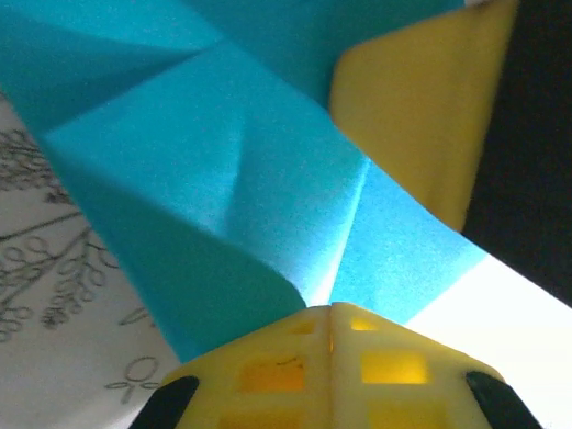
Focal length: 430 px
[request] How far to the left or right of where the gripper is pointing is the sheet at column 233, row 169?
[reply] Looks like 0.020 m to the left.
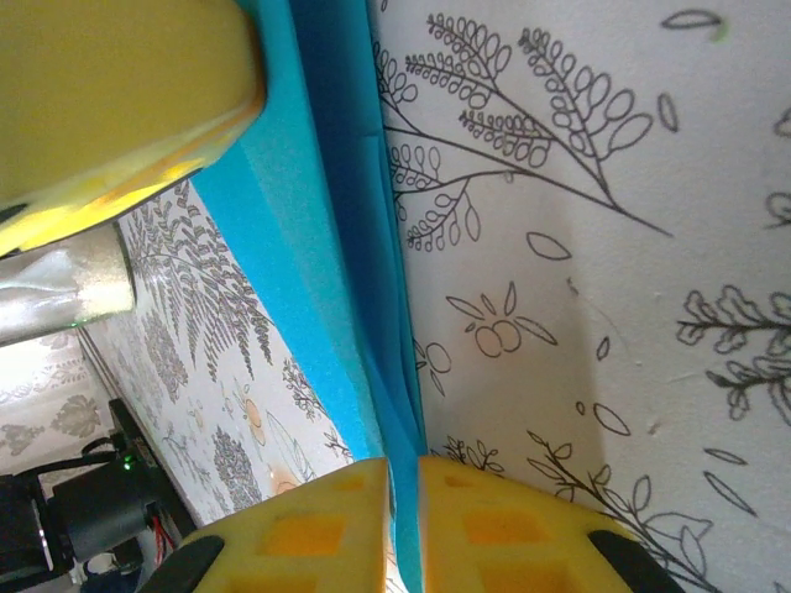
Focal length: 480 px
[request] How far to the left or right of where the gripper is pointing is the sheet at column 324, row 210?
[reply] Looks like 0.014 m to the left.
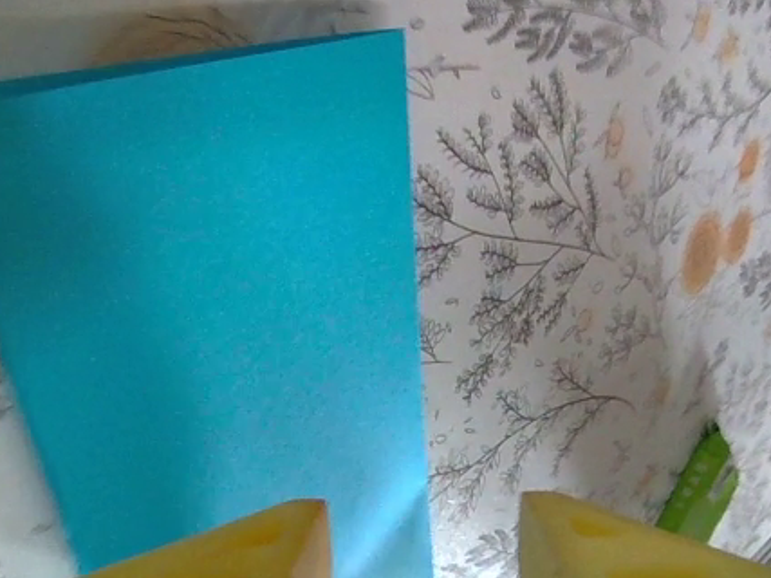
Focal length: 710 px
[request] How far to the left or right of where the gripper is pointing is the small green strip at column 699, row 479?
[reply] Looks like 0.151 m to the right.
